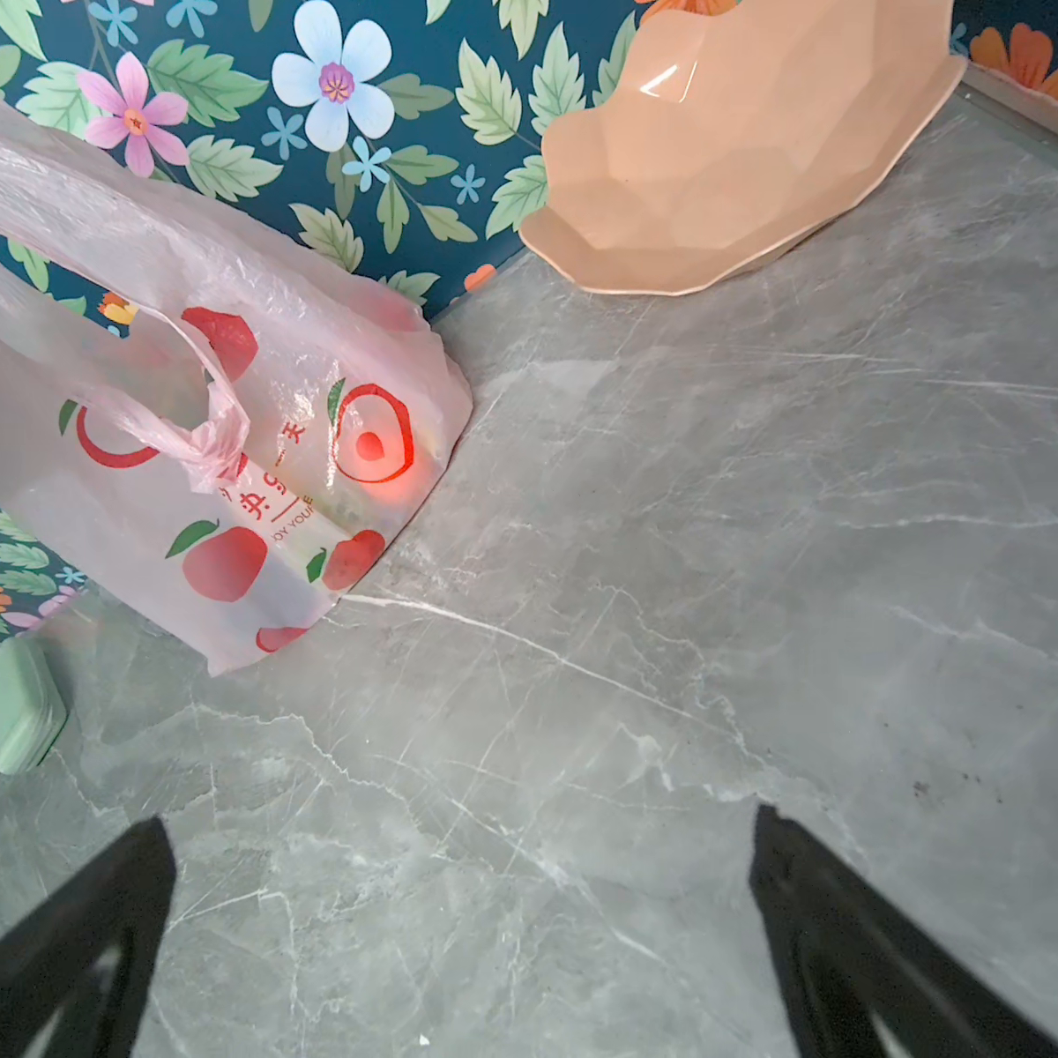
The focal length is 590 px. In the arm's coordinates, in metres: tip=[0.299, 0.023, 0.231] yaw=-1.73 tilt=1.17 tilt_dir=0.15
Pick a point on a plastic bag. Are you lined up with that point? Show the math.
Plastic bag: pixel (235, 516)
Where the gripper would land, going straight down: (766, 907)
Gap right in the image: about -0.239 m
Gap up in the image: about 0.207 m
Image right, in the arm's axes = (cos(yaw), sin(yaw)) = (cos(-1.73), sin(-1.73)) = (-0.159, -0.987)
Image up, in the arm's axes = (-sin(yaw), cos(yaw)) = (0.987, -0.159)
Move = gap right * image right + gap up * image up = -0.239 * (-0.159, -0.987) + 0.207 * (0.987, -0.159) = (0.242, 0.203) m
Goal = tip + move = (0.299, 0.023) + (0.242, 0.203) = (0.541, 0.226) m
Distance to move = sqrt(0.242^2 + 0.203^2) = 0.316 m
Lined up (within 0.02 m)? 0.316 >= 0.02, so no
